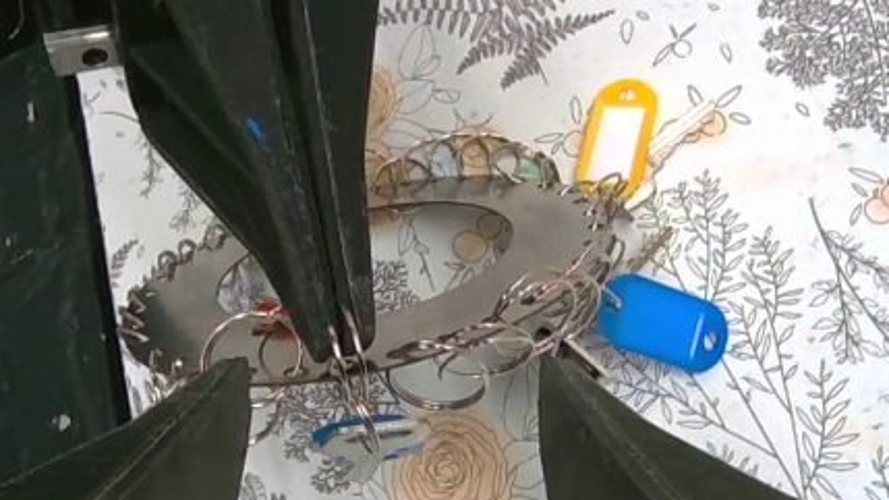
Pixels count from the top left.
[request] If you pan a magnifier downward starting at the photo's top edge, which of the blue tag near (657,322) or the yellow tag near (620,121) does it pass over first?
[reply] The yellow tag.
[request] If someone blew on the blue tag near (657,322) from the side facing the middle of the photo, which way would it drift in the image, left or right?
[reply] Right.
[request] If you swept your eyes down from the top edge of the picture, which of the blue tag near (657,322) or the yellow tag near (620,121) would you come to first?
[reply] The yellow tag.
